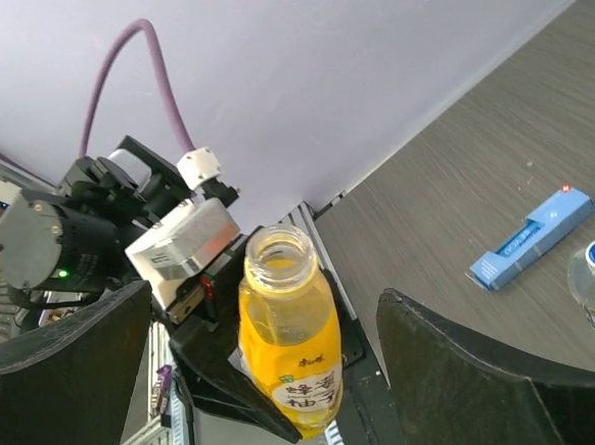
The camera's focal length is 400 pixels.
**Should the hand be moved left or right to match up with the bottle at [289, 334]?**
Right

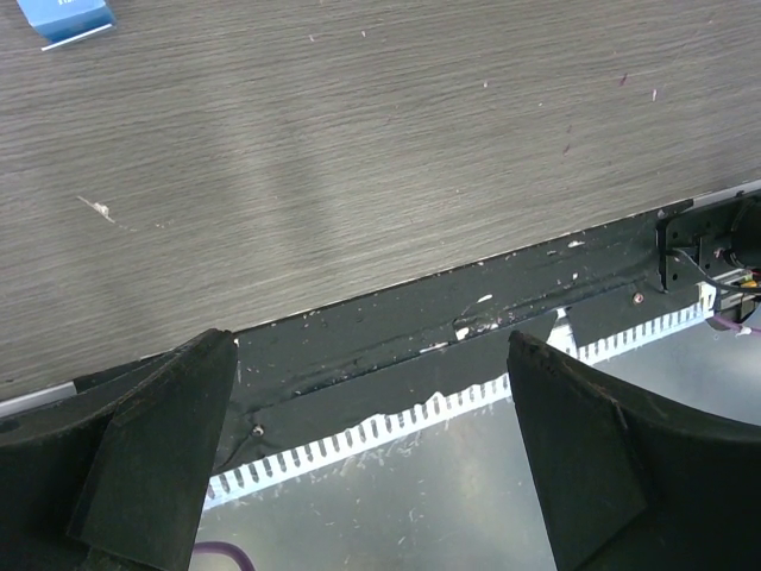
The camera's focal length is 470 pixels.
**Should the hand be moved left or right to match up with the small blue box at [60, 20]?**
Left

